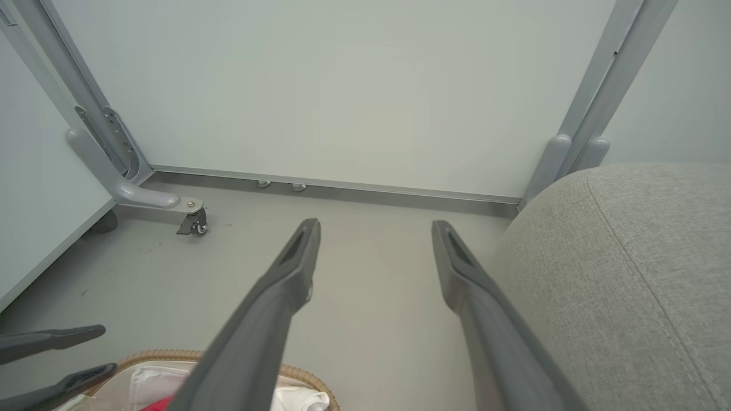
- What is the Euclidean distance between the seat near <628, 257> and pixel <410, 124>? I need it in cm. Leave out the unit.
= 40.7
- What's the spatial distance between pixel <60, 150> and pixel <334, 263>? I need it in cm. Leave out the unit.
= 56.8
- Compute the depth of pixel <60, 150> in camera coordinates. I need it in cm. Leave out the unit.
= 50.4
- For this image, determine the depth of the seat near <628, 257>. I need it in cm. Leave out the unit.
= 20.0
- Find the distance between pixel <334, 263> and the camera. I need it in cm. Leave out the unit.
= 58.8
